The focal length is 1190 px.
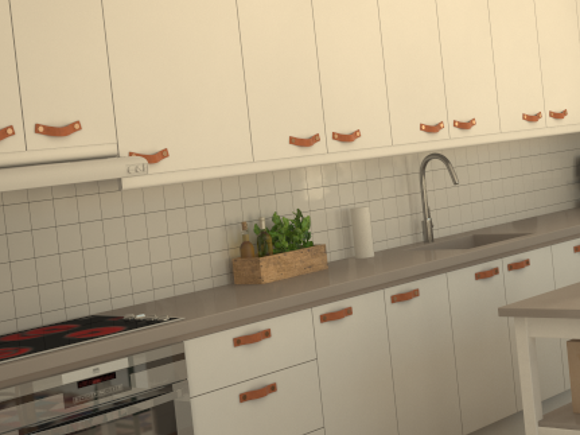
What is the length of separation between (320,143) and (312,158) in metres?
0.08

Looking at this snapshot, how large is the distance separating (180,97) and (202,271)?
2.61ft

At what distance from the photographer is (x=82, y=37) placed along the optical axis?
4.02 meters

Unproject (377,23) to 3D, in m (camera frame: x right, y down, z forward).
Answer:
(0.37, -0.82, 5.04)

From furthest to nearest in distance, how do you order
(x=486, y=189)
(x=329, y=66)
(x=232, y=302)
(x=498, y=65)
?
(x=486, y=189), (x=498, y=65), (x=329, y=66), (x=232, y=302)

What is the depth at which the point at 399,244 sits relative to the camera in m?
5.60

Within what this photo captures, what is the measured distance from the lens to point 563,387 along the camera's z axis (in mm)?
5547

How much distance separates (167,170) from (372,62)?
3.89 ft

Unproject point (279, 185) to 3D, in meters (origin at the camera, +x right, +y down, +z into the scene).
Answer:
(-0.04, -0.14, 5.08)

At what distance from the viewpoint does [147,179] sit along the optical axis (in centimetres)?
419

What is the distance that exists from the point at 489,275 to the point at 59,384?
7.03ft

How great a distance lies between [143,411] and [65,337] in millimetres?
337

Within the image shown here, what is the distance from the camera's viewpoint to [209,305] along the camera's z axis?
169 inches

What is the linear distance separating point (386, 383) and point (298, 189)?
0.97m

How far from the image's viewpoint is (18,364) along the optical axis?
3.54 m

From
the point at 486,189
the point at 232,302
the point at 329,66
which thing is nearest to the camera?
the point at 232,302

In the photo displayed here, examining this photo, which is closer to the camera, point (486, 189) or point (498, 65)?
point (498, 65)

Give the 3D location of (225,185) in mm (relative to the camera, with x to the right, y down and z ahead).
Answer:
(-255, -131, 4871)

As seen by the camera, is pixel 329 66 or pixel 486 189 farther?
pixel 486 189

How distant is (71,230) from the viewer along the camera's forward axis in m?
4.37

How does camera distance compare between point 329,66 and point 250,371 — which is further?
point 329,66

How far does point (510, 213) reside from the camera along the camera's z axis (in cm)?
624

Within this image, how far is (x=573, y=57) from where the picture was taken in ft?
20.1
